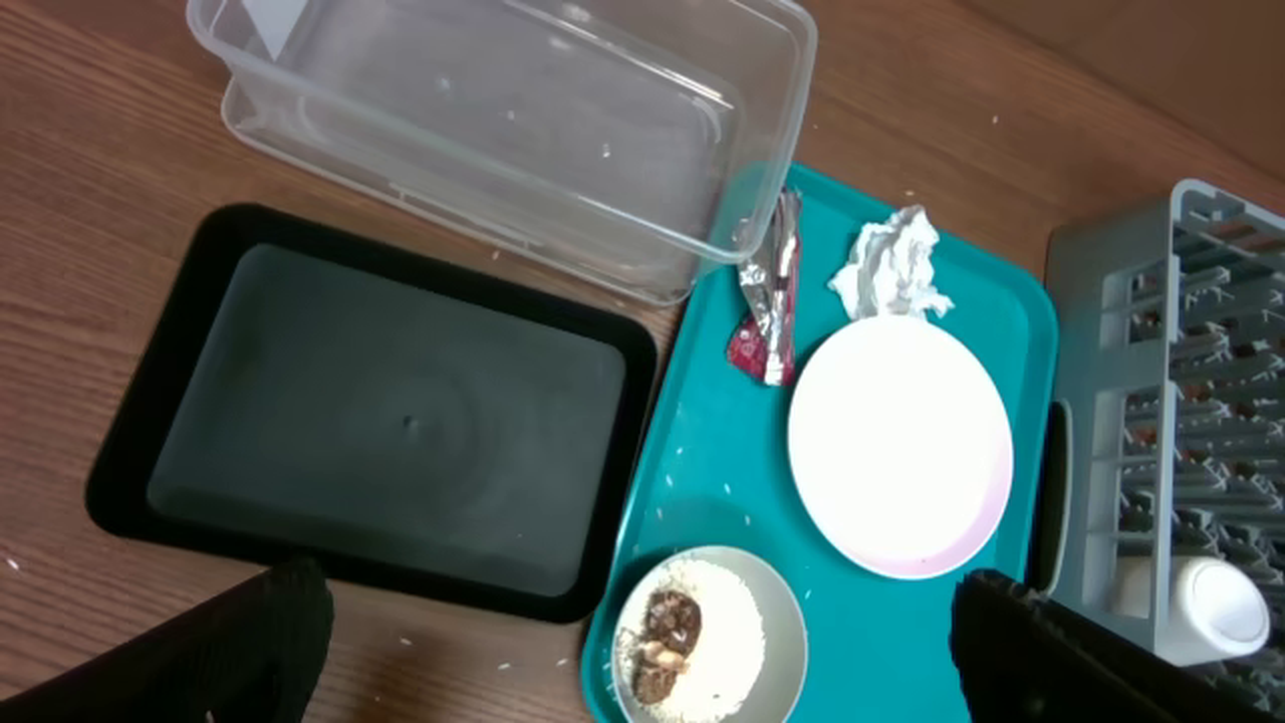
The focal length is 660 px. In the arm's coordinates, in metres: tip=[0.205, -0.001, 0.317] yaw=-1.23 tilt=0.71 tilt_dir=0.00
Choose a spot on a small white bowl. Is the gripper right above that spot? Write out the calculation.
Small white bowl: at (778, 685)
Spot straight below the gripper: (491, 521)
Offset right in the image ≈ 0.173 m
Offset up in the image ≈ -0.096 m
Image right, in the arm's axes = (cos(yaw), sin(yaw)) = (cos(-1.23), sin(-1.23)) = (0.334, -0.942)
Image up, in the arm's axes = (-sin(yaw), cos(yaw)) = (0.942, 0.334)
Move = offset right × image right + offset up × image up = 0.173 × (0.334, -0.942) + (-0.096) × (0.942, 0.334) = (-0.033, -0.195) m
New position = tip + move = (0.205, -0.001) + (-0.033, -0.195) = (0.172, -0.196) m
Distance to move = √((-0.033)² + (-0.195)²) = 0.198 m
Lined up (within 0.02 m)? 0.198 ≥ 0.02, so no
